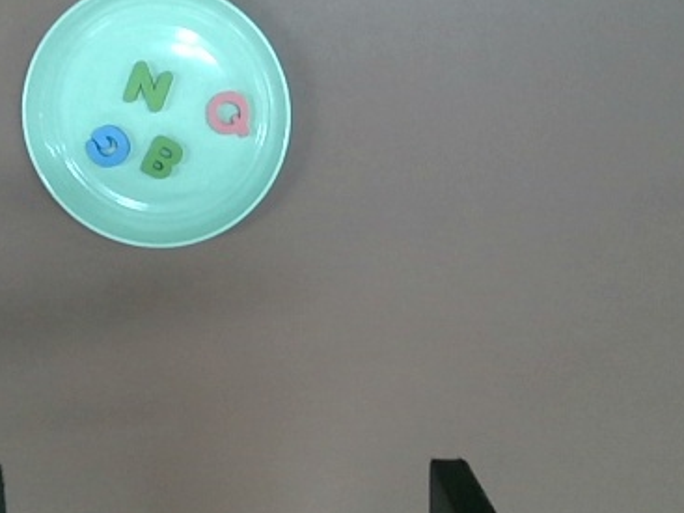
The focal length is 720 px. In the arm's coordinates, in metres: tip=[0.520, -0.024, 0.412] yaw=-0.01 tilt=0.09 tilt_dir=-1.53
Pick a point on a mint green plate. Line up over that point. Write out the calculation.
Mint green plate: pixel (155, 107)
Going straight down, the gripper lands at: (243, 181)
Offset right in the picture ≈ -0.066 m
Offset up in the picture ≈ 0.058 m
Picture right, in the arm's axes = (cos(yaw), sin(yaw)) = (cos(-0.01), sin(-0.01)) = (1.000, -0.010)
Picture up, in the arm's axes = (-sin(yaw), cos(yaw)) = (0.010, 1.000)
Move = offset right × picture right + offset up × picture up = -0.066 × (1.000, -0.010) + 0.058 × (0.010, 1.000) = (-0.065, 0.059) m
Target = tip + move = (0.520, -0.024) + (-0.065, 0.059) = (0.455, 0.035) m
Length of the move = √((-0.065)² + 0.059²) = 0.088 m
Lined up before moving (within 0.02 m)? 0.088 ≥ 0.02, so no
